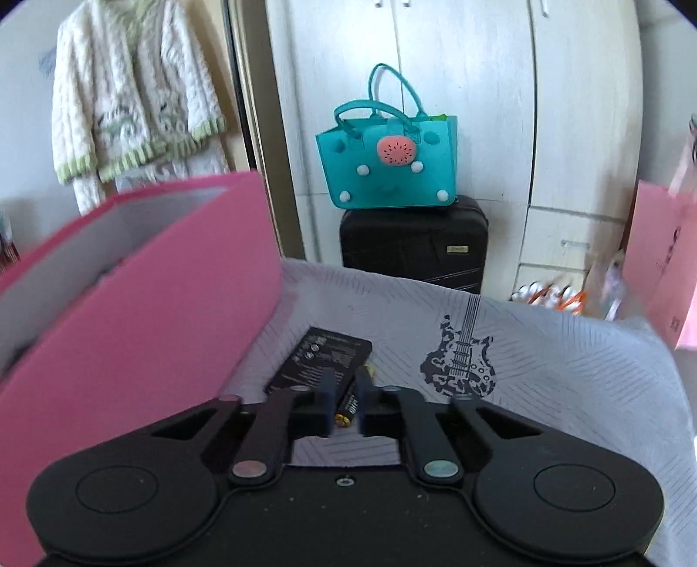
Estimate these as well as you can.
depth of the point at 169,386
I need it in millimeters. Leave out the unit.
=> 153
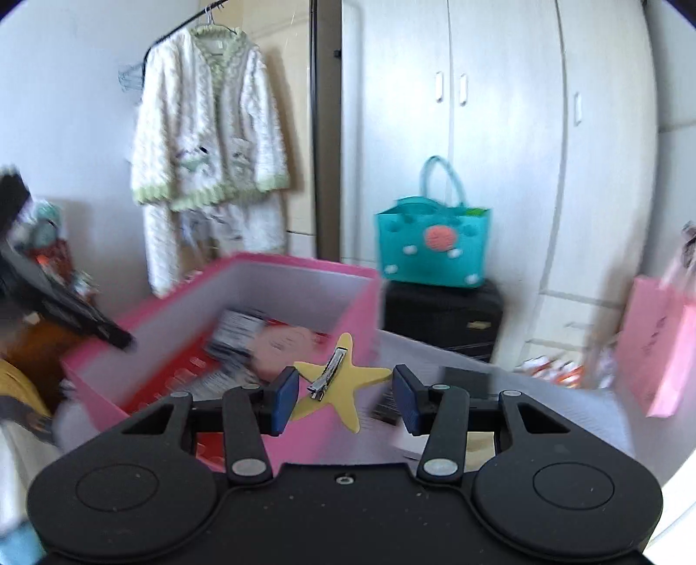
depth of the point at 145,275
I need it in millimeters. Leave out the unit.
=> 1442
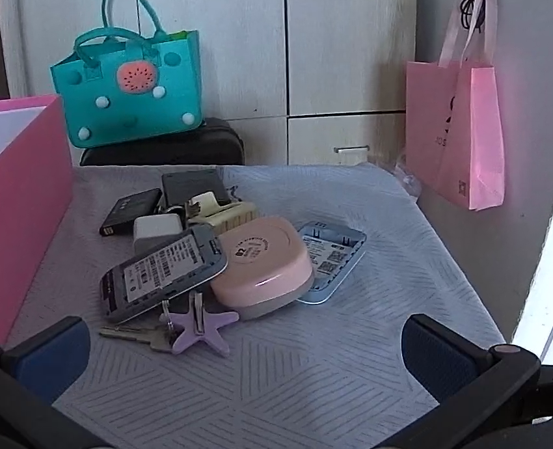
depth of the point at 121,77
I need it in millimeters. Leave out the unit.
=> 911
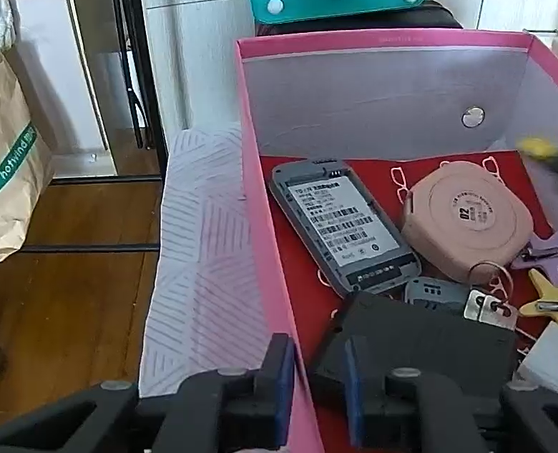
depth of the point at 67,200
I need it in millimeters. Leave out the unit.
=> 1329
